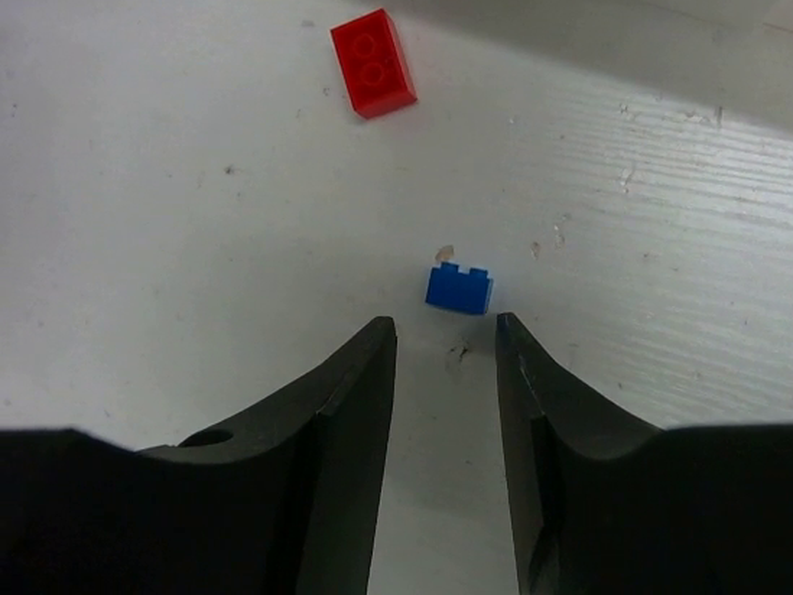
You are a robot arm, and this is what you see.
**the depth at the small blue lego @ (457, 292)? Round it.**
15 centimeters

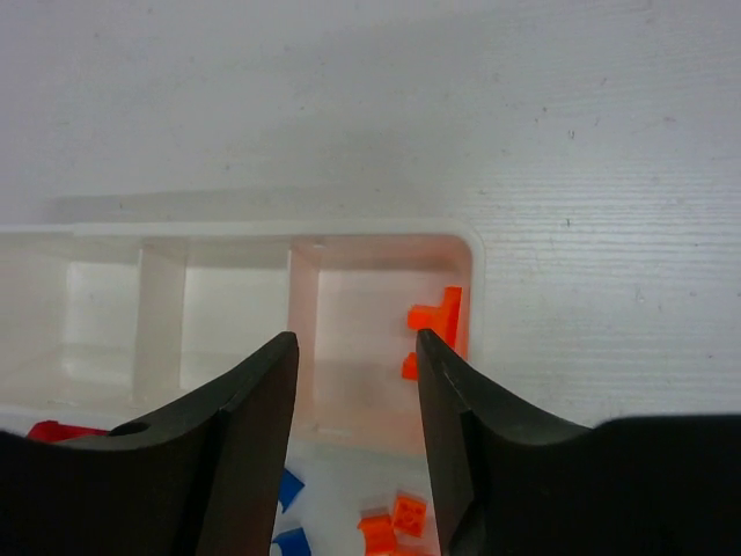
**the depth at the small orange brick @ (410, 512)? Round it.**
23 centimeters

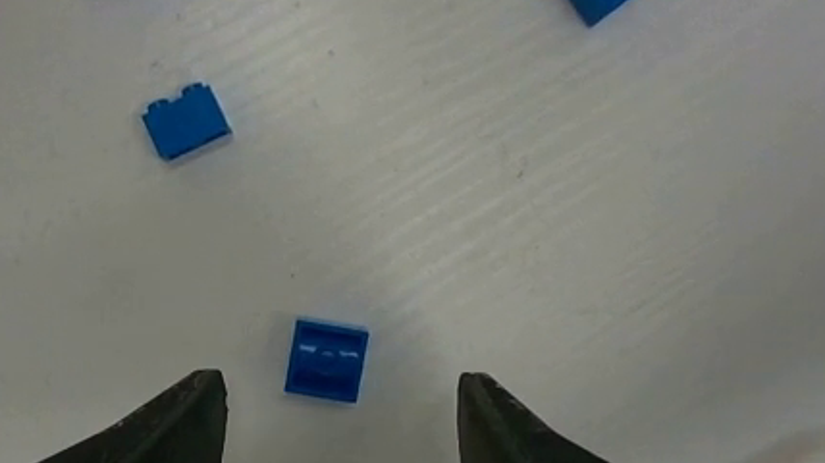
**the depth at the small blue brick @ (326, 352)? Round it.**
16 centimeters

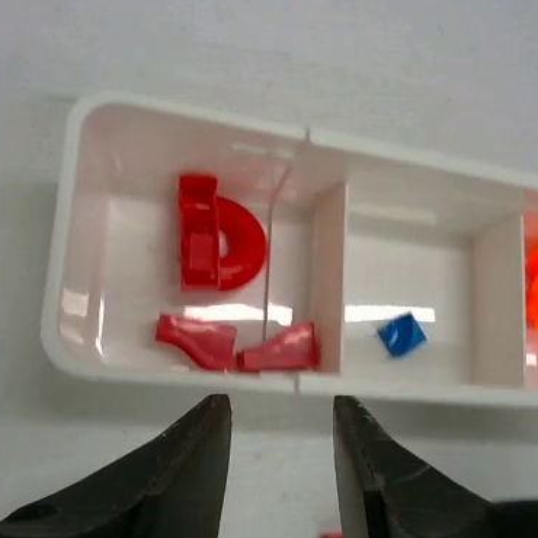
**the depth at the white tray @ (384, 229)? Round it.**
27 centimeters

